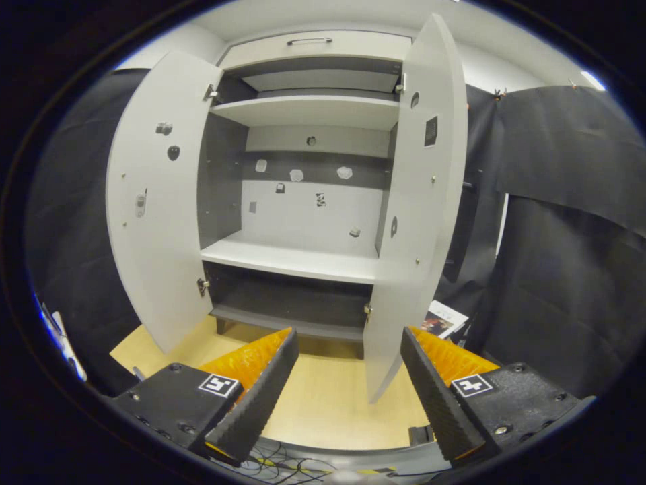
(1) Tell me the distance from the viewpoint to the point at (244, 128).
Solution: 602 mm
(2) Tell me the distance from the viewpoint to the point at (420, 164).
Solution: 237 mm
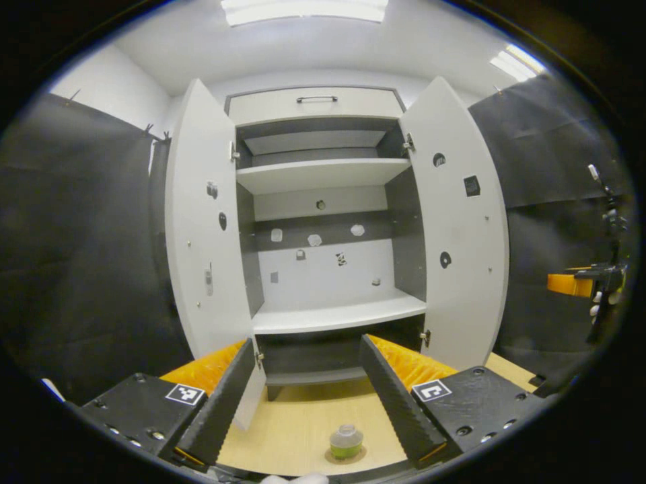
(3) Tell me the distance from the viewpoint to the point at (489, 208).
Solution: 267 mm
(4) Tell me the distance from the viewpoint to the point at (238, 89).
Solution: 1254 mm
